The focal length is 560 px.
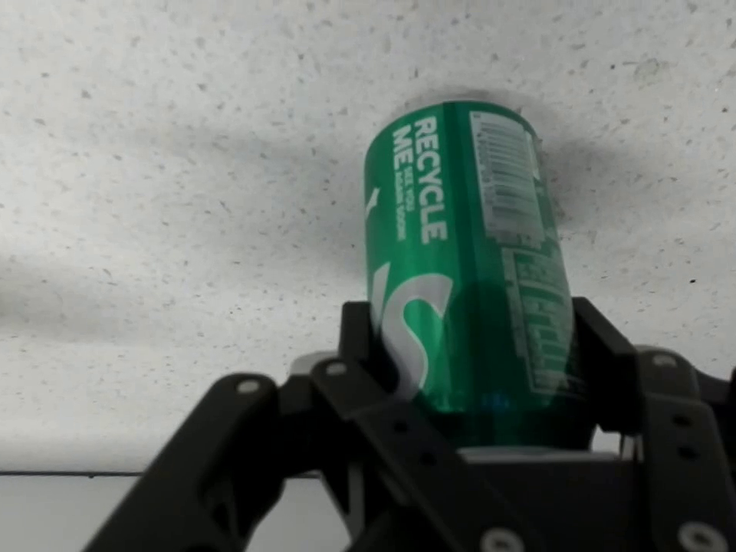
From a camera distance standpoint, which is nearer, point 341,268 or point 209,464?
point 209,464

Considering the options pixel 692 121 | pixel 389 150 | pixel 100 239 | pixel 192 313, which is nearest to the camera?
pixel 389 150

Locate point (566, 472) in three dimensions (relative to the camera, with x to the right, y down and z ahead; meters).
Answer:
(0.033, 0.032, 0.093)

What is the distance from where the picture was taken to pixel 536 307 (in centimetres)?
13.8

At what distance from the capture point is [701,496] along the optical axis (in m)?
0.077

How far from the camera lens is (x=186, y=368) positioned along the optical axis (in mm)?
313

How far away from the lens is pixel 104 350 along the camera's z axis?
29.4cm

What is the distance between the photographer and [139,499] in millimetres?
85

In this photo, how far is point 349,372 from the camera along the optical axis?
0.121 meters

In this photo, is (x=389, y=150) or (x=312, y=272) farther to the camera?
(x=312, y=272)

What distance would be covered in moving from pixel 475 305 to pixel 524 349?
0.015 meters

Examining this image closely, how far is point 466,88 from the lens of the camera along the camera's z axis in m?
0.174

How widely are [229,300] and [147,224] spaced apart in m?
0.058

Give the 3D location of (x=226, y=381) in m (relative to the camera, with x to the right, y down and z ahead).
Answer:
(-0.029, 0.022, 0.116)

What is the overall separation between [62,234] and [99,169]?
1.68 inches

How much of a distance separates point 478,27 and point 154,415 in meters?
0.312

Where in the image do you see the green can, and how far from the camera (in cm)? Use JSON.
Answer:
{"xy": [458, 215], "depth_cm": 14.7}

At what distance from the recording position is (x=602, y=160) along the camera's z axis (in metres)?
0.200
